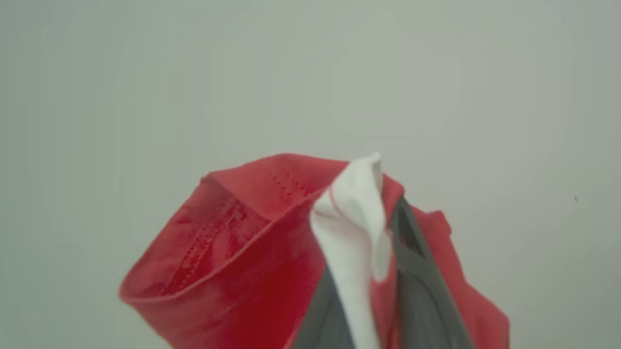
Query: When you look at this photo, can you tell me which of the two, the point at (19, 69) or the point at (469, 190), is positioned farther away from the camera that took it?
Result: The point at (19, 69).
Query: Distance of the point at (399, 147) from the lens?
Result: Approximately 16.1 in.
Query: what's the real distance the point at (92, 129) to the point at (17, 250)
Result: Approximately 9.2 in.
